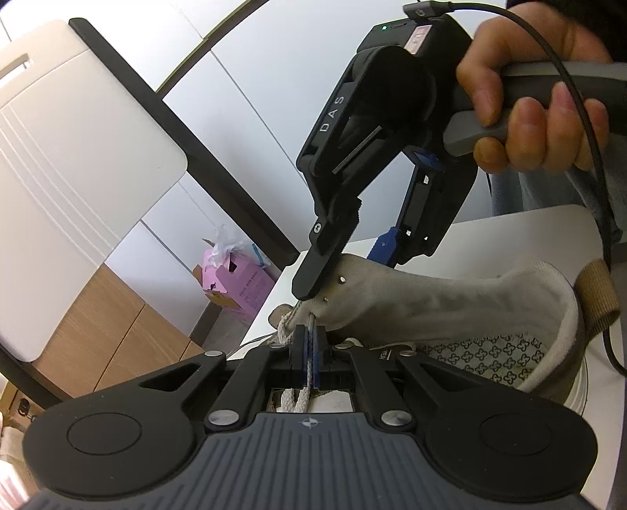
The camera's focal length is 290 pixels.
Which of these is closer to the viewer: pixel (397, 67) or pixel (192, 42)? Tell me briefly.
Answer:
Pixel (397, 67).
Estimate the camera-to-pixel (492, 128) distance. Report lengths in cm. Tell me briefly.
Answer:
Depth: 12.0 cm.
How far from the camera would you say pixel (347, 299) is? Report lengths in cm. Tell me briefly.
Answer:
15.7 cm, roughly.
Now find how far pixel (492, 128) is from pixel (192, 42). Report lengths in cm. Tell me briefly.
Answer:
The distance is about 55.5 cm.
